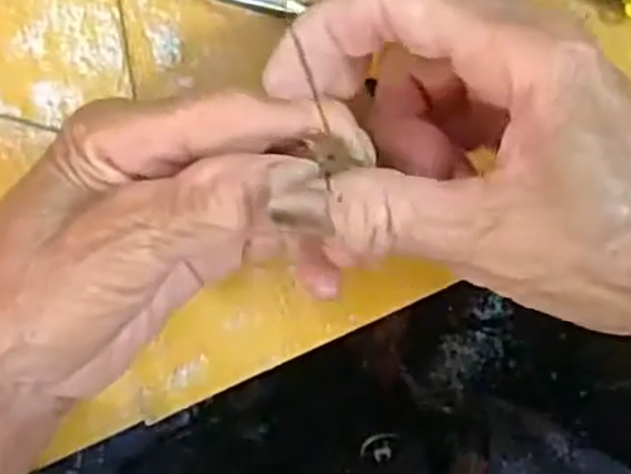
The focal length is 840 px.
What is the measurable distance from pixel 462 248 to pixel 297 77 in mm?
62

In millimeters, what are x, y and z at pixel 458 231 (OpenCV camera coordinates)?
(33, -1, 194)

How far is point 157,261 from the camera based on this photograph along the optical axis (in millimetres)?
221

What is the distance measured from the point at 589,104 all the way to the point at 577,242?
3.3 centimetres

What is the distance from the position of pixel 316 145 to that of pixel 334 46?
27 mm

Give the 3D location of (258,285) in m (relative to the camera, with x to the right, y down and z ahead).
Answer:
(-0.019, 0.016, 0.290)

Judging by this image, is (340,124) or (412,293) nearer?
(340,124)

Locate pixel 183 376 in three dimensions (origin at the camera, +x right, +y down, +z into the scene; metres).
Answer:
(-0.043, 0.046, 0.294)

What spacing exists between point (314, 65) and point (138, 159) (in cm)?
5.6

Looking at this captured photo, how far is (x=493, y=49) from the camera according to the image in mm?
194

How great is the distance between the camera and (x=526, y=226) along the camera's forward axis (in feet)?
0.632

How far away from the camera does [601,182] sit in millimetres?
190

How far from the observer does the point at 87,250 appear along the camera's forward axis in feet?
0.711

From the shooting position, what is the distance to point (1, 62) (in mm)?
292

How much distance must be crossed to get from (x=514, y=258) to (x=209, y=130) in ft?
0.302

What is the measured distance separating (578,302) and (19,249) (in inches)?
5.56

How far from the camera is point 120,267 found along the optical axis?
21.8 centimetres

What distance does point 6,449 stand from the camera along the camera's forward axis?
25.9cm

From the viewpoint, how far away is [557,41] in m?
0.190
